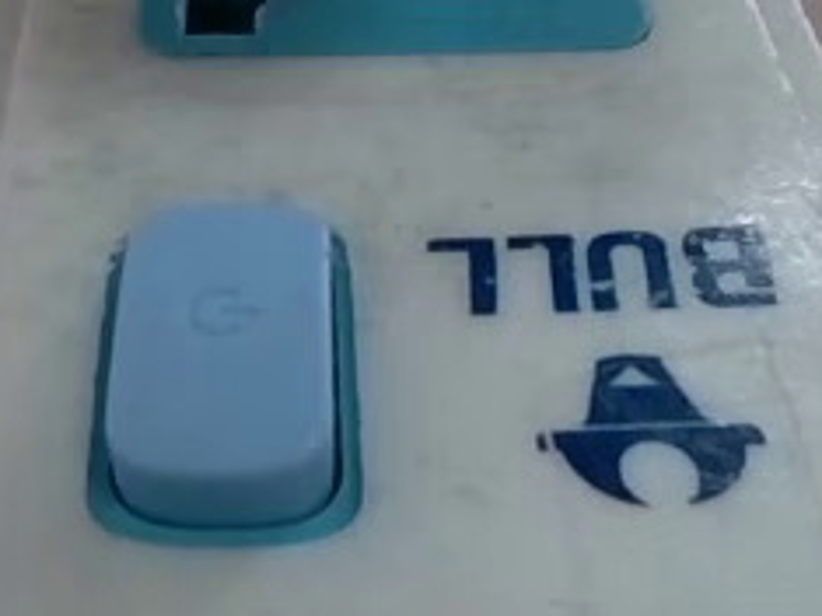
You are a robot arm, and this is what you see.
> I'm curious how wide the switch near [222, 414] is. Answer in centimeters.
1.1 cm
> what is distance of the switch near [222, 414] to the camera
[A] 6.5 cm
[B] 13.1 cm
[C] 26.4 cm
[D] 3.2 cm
A
